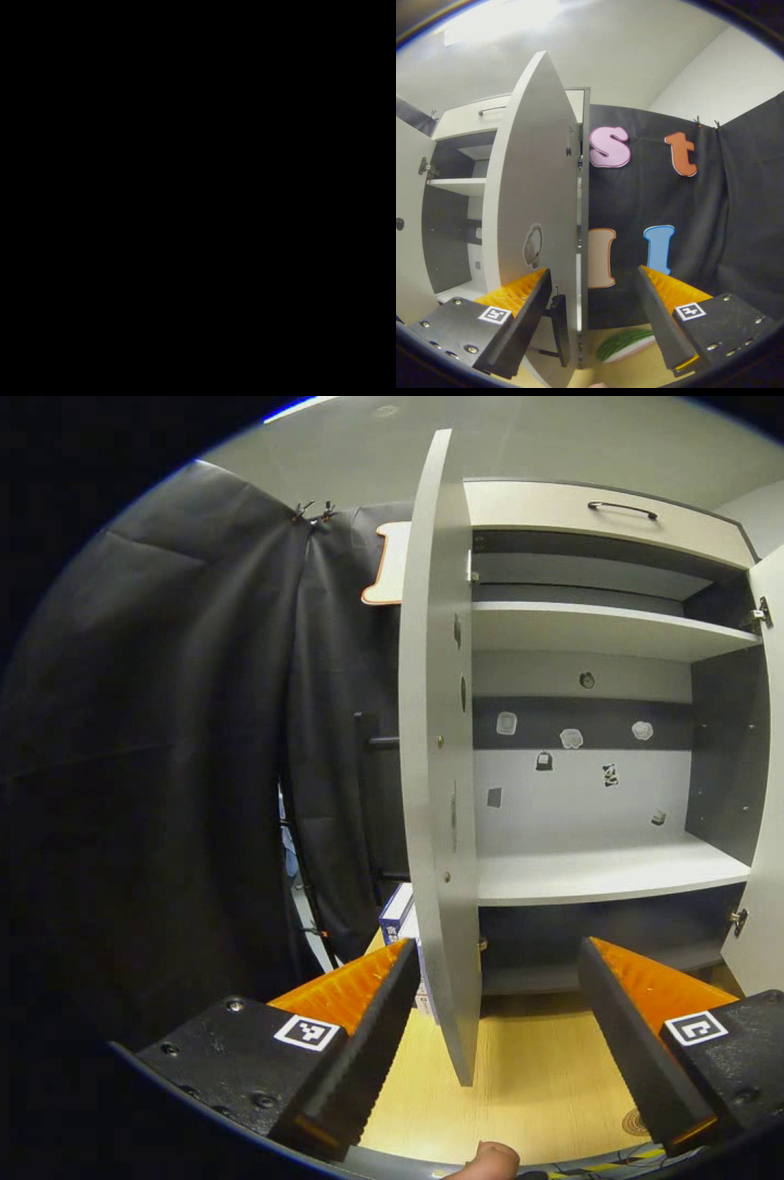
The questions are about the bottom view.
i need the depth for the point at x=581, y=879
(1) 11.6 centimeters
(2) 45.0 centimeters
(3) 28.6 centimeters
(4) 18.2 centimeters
2
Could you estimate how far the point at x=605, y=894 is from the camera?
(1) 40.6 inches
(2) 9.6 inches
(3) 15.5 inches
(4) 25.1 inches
3
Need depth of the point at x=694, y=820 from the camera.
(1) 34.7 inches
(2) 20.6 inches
2
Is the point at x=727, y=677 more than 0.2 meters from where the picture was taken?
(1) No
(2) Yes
2
